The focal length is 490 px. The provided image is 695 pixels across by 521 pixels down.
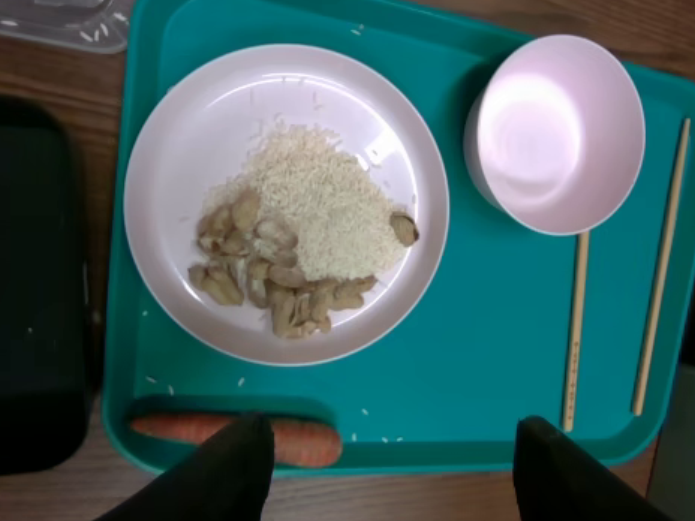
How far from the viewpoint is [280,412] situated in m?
0.323

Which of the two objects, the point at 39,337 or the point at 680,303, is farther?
the point at 680,303

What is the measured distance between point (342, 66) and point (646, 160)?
9.58 inches

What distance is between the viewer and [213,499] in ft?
0.225

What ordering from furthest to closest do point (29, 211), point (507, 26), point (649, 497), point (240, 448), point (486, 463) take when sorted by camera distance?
point (649, 497), point (486, 463), point (507, 26), point (29, 211), point (240, 448)

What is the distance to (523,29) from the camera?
1.049 feet

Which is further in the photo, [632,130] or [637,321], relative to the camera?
[637,321]

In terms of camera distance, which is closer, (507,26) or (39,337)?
(39,337)

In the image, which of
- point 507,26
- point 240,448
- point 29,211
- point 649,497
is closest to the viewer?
point 240,448

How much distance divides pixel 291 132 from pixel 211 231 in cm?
7.4

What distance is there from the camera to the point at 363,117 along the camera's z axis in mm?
298

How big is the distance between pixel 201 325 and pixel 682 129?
375 millimetres

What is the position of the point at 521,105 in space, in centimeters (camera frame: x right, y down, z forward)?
(11.9, -10.5, 32.0)

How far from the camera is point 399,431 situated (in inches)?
13.48

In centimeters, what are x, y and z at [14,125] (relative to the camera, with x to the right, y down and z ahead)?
(-17.4, -7.1, 27.3)

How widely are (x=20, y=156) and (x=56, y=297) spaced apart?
78mm

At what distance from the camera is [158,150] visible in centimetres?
27.5

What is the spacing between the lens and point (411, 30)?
0.301 m

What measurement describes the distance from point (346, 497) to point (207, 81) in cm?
28.5

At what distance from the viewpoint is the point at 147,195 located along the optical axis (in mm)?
278

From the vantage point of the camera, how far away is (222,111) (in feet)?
0.933

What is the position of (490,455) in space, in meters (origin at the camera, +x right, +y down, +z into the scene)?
(0.107, 0.145, 0.351)

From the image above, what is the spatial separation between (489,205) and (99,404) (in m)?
0.275
